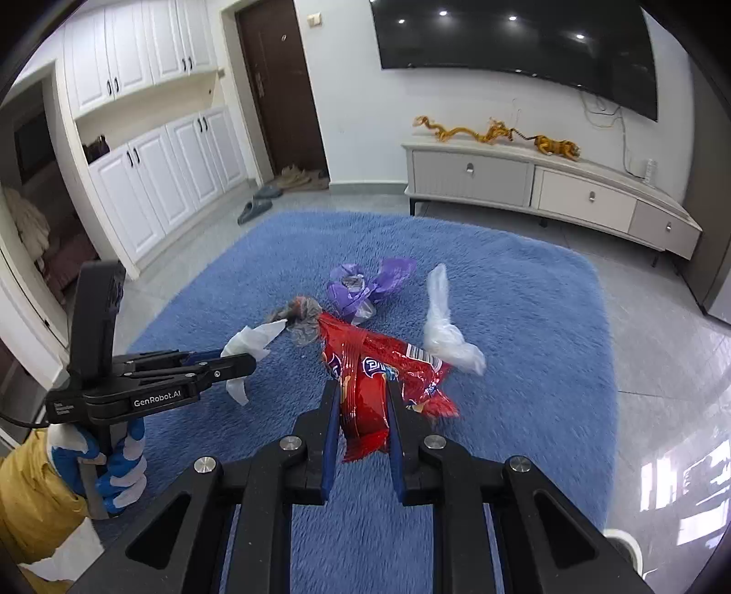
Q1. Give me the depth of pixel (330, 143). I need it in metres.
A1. 1.558 m or so.

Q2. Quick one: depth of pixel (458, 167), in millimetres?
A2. Around 1142 mm.

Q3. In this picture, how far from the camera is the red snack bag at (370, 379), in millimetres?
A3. I'd say 129 mm.

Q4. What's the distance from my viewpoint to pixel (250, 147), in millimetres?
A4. Roughly 2166 mm from the viewpoint.

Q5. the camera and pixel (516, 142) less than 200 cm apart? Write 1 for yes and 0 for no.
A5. 1

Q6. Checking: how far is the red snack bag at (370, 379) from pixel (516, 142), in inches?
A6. Looks like 61.2 in.

